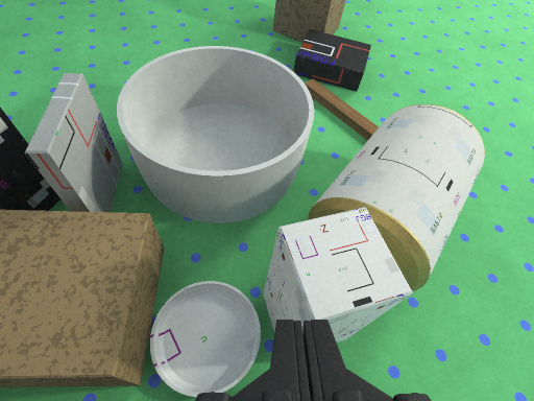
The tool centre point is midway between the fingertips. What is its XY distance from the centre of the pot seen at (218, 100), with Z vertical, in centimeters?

16

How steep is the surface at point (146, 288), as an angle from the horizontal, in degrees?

90

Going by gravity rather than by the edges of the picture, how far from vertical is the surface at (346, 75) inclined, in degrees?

1

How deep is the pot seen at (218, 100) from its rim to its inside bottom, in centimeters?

5

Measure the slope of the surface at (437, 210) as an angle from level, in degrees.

33

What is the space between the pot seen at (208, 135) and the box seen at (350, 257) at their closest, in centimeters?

5

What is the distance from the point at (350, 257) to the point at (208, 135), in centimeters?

18

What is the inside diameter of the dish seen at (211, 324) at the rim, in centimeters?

6

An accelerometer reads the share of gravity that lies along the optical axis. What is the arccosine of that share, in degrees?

34

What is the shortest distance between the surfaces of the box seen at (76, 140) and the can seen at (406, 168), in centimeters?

13

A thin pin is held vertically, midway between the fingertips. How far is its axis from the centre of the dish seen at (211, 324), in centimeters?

4

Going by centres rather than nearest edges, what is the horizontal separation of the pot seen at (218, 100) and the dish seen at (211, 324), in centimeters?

14

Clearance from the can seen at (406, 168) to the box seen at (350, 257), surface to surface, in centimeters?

1

